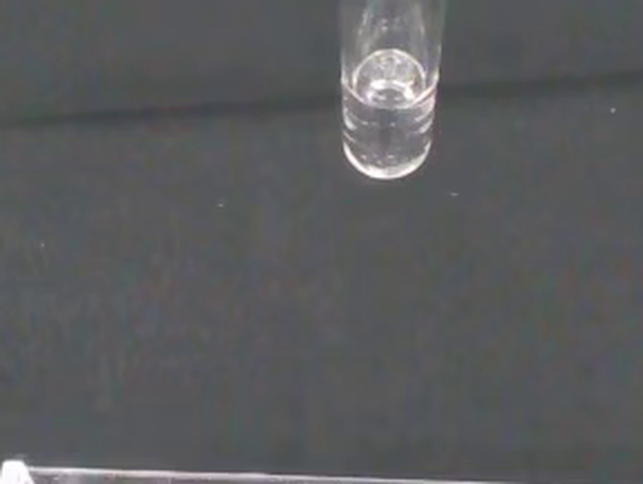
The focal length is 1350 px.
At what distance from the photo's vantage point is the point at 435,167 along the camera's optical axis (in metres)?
0.47

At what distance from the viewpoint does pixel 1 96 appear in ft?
1.68

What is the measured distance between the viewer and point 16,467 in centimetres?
33.3

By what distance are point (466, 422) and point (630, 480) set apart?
4.9 cm

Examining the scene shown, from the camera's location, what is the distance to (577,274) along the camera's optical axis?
0.44 metres

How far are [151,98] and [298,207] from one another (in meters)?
0.08

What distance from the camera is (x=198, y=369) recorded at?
428mm

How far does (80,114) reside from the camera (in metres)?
0.50

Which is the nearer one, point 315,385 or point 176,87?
point 315,385

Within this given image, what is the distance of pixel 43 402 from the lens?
1.397 feet

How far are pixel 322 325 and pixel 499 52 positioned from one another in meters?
0.13

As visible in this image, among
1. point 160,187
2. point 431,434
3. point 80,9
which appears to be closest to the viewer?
point 431,434

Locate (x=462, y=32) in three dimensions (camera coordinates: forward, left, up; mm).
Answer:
(508, -53, 79)

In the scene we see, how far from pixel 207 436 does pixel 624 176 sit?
6.48 inches

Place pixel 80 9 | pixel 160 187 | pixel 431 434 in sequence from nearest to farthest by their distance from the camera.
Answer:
1. pixel 431 434
2. pixel 160 187
3. pixel 80 9

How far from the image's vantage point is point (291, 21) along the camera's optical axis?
20.49 inches

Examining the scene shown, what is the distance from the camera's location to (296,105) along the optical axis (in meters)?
0.49

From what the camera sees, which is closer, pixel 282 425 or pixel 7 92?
pixel 282 425

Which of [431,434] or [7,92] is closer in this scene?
[431,434]

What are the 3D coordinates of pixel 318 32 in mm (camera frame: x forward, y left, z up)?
(515, 1, 80)

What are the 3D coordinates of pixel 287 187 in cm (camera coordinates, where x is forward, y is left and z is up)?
(47.0, 1.2, 1.9)

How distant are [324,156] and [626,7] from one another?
12.9 cm

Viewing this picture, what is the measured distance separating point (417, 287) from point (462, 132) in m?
0.07
